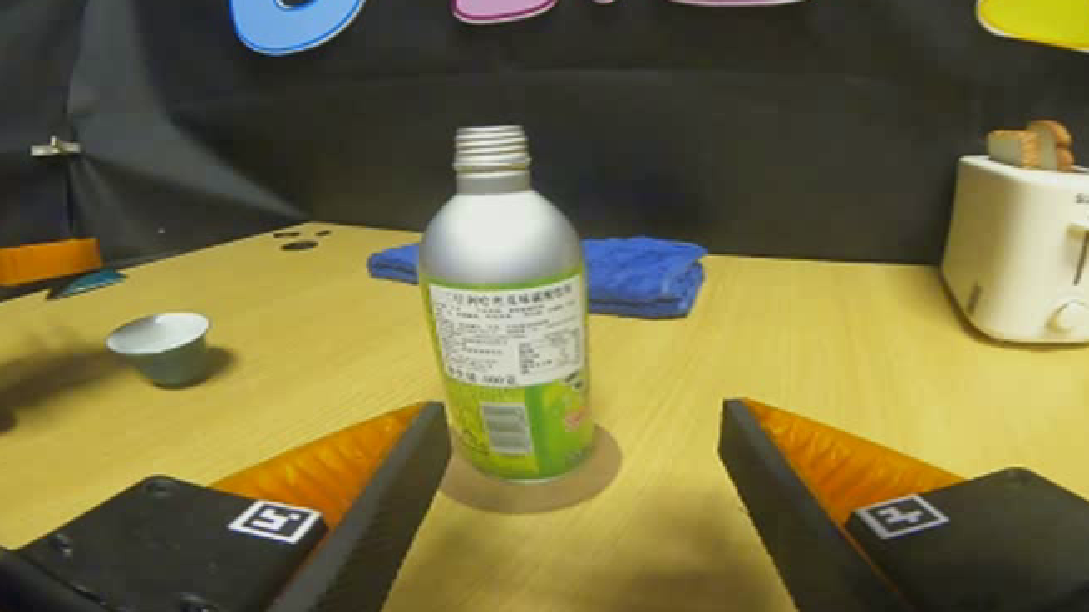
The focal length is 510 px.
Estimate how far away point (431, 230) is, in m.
0.188
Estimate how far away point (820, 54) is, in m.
0.405
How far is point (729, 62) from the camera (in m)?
0.443
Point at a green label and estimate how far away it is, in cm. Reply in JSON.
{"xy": [507, 328], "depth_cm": 18.5}
